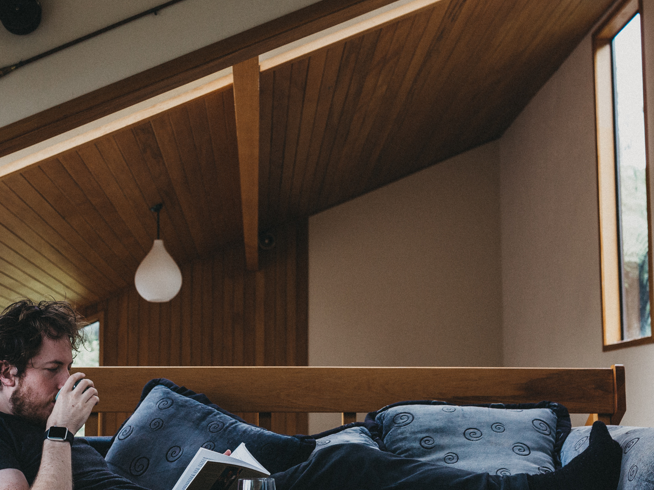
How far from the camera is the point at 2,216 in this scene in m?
4.59

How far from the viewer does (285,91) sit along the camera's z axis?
16.1 ft

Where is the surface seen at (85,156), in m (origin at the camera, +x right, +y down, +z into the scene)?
(-1.27, -0.46, 4.46)

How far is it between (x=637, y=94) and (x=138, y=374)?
12.4ft

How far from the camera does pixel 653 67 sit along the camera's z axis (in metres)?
4.98

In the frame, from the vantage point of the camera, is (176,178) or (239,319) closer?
(176,178)

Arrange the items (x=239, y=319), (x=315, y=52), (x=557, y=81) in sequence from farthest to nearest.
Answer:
(x=239, y=319)
(x=557, y=81)
(x=315, y=52)

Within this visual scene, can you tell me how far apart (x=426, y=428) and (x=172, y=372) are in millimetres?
874

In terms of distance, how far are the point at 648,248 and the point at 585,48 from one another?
167cm

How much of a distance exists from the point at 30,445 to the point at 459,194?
656 centimetres

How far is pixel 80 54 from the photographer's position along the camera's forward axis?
2.86m

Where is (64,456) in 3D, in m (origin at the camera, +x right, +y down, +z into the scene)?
(-0.54, 0.44, 1.73)

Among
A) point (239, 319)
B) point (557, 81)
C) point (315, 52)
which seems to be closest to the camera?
point (315, 52)

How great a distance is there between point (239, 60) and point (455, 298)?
531 centimetres

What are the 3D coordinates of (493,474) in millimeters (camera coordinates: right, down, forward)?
(419, 581, 2165)

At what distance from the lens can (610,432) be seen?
2326 mm

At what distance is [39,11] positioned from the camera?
111 inches

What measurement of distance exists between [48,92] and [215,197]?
3496 millimetres

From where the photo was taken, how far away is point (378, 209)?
317 inches

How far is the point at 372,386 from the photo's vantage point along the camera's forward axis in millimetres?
2948

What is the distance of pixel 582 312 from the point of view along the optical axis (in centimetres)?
587

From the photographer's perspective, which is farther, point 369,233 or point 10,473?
point 369,233

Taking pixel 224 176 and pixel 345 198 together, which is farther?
pixel 345 198
